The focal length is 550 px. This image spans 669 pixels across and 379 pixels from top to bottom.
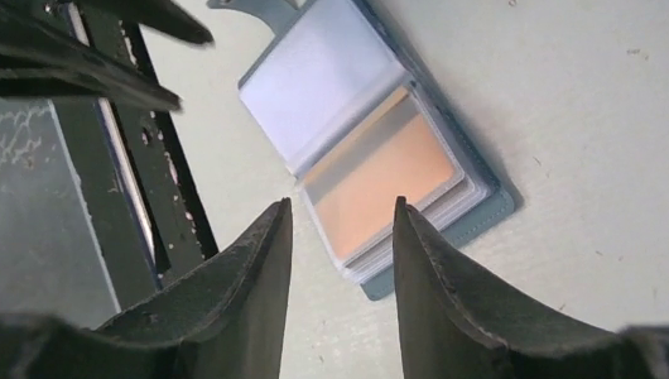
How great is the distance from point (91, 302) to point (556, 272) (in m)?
0.40

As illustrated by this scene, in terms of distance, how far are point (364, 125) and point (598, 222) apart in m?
0.12

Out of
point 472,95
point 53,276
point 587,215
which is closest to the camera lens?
point 587,215

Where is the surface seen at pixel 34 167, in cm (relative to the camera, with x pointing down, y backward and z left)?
(-2.1, -51.0, 27.9)

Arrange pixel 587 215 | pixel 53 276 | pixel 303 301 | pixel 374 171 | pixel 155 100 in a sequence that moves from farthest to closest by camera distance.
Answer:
pixel 53 276, pixel 303 301, pixel 374 171, pixel 587 215, pixel 155 100

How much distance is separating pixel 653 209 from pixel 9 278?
59.3 centimetres

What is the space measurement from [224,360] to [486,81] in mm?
221

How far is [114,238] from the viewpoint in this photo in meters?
0.45

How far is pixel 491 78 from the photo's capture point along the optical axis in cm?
25.5

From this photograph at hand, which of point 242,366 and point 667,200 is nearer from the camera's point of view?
point 242,366

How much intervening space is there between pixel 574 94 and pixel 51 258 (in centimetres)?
47.9

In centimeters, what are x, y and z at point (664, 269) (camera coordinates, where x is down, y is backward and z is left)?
(3.4, -22.7, -13.9)

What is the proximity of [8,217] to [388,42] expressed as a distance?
0.47 m

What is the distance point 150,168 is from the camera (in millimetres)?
414

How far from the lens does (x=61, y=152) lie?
0.48 metres

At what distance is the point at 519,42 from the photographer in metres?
0.24

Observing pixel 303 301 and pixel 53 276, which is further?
pixel 53 276

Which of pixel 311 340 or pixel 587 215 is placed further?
pixel 311 340

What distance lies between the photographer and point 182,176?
40.0cm

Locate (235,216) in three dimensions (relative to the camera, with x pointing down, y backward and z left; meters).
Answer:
(0.018, -0.373, 0.067)

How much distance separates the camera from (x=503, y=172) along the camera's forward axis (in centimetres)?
25.9

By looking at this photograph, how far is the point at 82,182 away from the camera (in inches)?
18.32

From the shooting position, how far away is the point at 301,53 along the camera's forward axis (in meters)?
0.30
